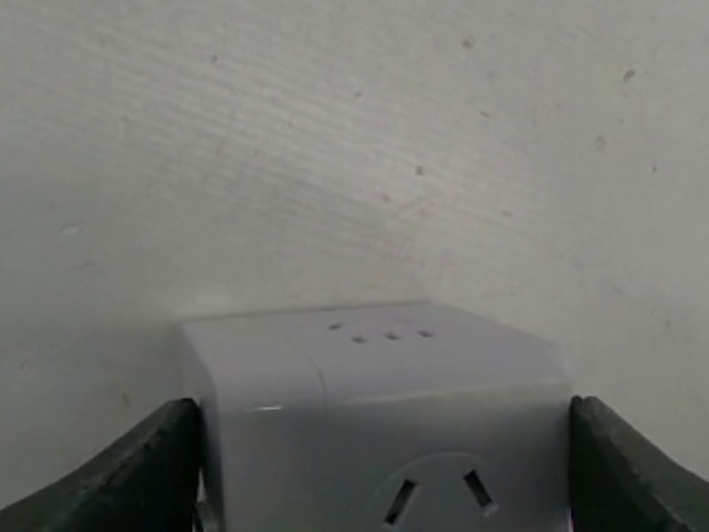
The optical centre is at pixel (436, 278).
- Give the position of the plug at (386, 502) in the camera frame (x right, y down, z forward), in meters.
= (-0.008, 0.034, 0.128)
